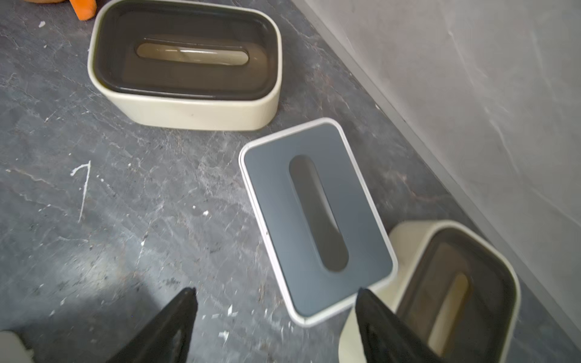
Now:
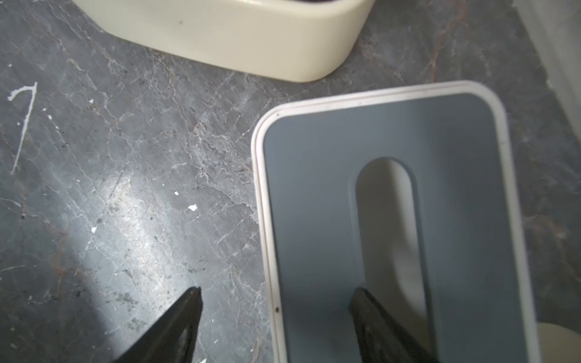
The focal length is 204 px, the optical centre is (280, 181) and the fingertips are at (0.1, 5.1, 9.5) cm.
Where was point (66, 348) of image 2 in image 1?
[134, 329]
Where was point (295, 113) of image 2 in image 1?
[256, 144]
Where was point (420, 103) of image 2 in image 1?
[308, 131]
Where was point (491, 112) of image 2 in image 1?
[337, 130]
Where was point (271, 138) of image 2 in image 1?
[247, 159]
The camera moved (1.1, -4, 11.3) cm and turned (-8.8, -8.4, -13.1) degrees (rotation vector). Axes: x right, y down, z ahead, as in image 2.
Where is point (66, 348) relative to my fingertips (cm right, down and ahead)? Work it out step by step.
Match in image 1: (134, 329)
Lens distortion: small
Corrected for the turn = (134, 329) rotated by (8.8, 8.4, 13.1) degrees = (163, 249)
Shift in y = 249 - 348 = -99 px
Pixels from centre = 249 - 181 = 68 px
Depth = (focal length * move down - pixels from centre * move ahead) / shift = (204 * (-4) - 68 * 11.3) / (-99) = (-816 - 768.4) / (-99) = -1584.4 / (-99) = 16.0 cm
Right of the camera ~ -16.8 cm
Down from the camera ~ 12.3 cm
From the fingertips = (right, down, depth) - fingertips = (-16.8, 12.3, 16.0) - (0.1, 5.1, 9.5) = (-16.9, 7.2, 6.5) cm
Would closing now pinch that exact spot? no
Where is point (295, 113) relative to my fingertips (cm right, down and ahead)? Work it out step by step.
Match in image 1: (256, 144)
Lens distortion: small
Corrected for the turn = (256, 144) rotated by (8.8, 8.4, 13.1) degrees = (298, 110)
Shift in x = 298 - 295 = 3 px, too small to triangulate
Estimated depth ~ 9.7 cm
Right of the camera ~ 0.7 cm
Down from the camera ~ -3.0 cm
From the fingertips = (right, down, depth) - fingertips = (0.7, -3.0, 9.7) - (0.1, 5.1, 9.5) = (0.6, -8.1, 0.2) cm
Would closing now pinch that exact spot? no
